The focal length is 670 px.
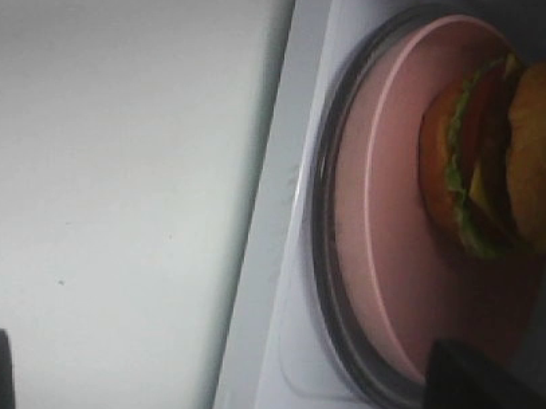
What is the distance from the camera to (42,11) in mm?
285

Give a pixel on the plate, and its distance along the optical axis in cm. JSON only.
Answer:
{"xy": [388, 246], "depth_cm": 37.8}

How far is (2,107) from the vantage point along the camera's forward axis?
0.273 meters

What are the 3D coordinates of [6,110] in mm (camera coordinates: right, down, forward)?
(-111, -39, 274)

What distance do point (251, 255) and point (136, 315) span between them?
66 mm

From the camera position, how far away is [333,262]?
336mm

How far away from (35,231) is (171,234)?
0.072m

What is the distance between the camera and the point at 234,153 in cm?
36.6

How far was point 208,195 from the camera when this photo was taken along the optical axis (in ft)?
1.154

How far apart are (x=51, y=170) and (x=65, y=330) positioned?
7.1 centimetres

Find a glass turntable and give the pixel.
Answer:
(328, 313)

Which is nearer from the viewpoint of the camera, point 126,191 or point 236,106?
point 126,191

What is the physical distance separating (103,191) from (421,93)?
0.194 metres

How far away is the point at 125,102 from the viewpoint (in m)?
0.316

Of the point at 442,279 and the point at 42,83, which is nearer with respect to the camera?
the point at 42,83

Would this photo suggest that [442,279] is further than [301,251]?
Yes

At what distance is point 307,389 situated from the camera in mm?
346

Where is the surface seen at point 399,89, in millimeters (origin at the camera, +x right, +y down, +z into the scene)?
(70, -64, 380)

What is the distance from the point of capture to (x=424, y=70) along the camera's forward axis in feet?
1.290
